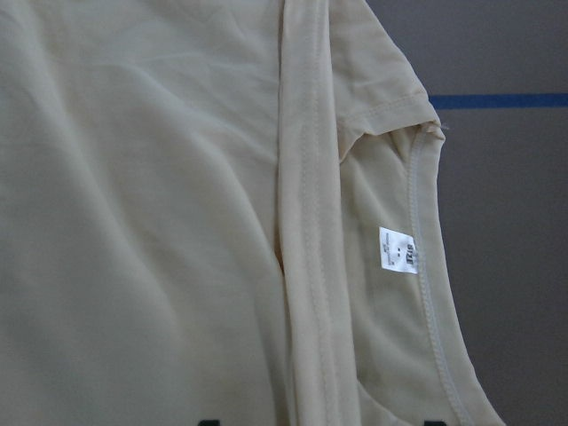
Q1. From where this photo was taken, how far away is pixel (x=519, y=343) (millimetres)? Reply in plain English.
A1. The camera is separated from pixel (x=519, y=343) by 200 millimetres.

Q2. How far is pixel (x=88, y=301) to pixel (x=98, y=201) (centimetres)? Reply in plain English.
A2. Measured in 3D, the distance from pixel (x=88, y=301) to pixel (x=98, y=201) is 4.8 centimetres.

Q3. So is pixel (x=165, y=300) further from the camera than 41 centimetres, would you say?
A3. No

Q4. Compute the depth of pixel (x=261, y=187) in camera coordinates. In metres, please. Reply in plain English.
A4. From where the picture was taken, pixel (x=261, y=187) is about 0.212 metres away.

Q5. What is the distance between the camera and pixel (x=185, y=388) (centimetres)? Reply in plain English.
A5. Seen from the camera, pixel (x=185, y=388) lies at a depth of 17.9 centimetres.

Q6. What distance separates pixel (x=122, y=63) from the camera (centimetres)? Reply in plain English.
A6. From where the picture was taken, pixel (x=122, y=63) is about 22.9 centimetres away.

